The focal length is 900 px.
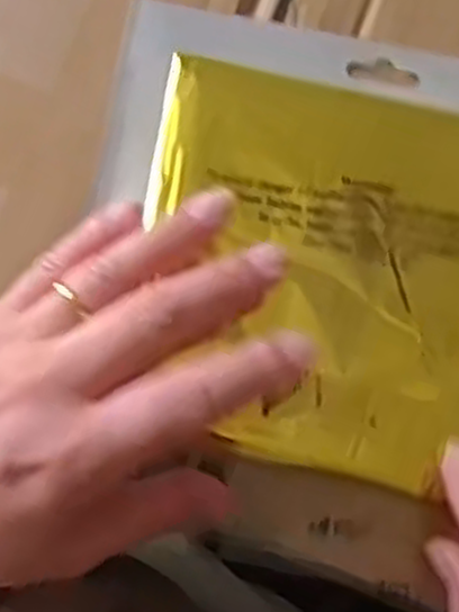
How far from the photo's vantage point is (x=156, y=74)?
0.331 m

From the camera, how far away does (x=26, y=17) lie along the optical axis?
333 mm

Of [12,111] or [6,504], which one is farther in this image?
[12,111]

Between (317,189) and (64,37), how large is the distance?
11.2cm

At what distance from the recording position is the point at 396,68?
34.5 cm

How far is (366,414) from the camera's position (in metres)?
0.315

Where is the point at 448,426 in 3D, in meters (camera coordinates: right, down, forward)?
(0.074, 0.041, 0.314)

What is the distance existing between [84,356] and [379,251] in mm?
118

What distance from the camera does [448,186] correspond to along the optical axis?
33.0 centimetres

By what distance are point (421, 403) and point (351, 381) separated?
0.024 meters

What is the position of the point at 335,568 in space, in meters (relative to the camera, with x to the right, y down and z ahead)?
(0.036, 0.090, 0.315)

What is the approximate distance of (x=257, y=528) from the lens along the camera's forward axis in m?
0.313

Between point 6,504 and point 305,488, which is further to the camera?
point 305,488

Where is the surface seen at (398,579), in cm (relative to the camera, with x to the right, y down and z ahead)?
(5.7, 9.2, 31.4)

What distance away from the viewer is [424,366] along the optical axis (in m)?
0.317

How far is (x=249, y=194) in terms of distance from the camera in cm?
32.3

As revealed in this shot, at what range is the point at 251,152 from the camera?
327mm

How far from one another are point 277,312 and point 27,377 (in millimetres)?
95

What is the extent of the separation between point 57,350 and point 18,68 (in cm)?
12.6
